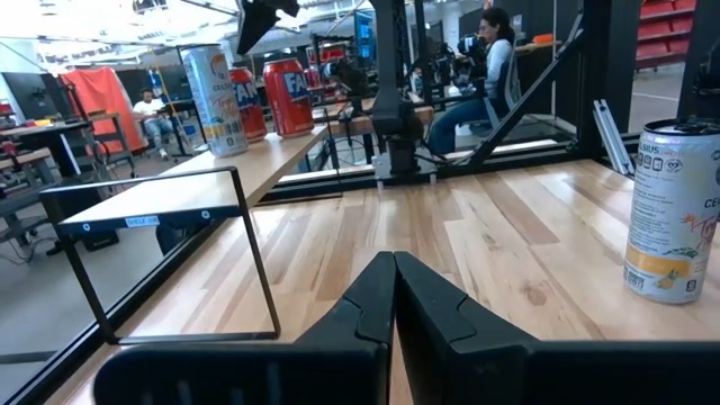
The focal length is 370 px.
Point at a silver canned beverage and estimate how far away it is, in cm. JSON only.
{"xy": [204, 57], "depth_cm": 49.6}
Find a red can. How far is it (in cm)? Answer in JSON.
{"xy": [286, 84], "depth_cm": 57.9}
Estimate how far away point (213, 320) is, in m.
0.418
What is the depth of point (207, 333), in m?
0.395
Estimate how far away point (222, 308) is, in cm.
43.5
